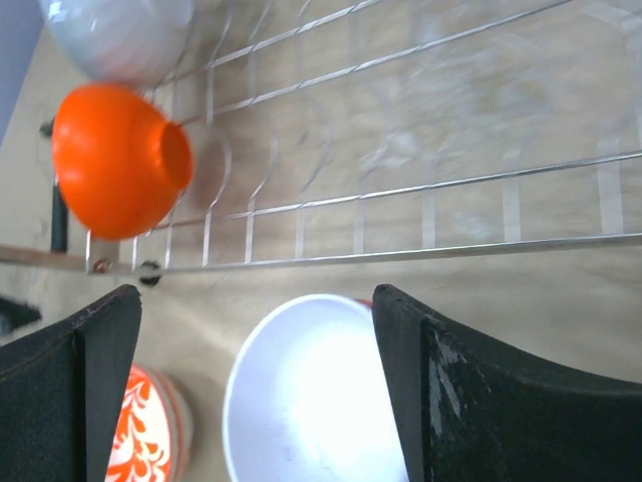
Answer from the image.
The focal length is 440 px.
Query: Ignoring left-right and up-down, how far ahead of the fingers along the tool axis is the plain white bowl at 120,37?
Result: approximately 8.6 inches
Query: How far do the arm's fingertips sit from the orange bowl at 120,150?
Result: approximately 6.6 inches
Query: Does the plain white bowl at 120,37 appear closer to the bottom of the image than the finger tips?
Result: no
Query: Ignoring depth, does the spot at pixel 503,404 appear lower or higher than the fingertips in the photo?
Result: lower
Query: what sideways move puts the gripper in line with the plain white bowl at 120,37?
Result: left 3.8 inches
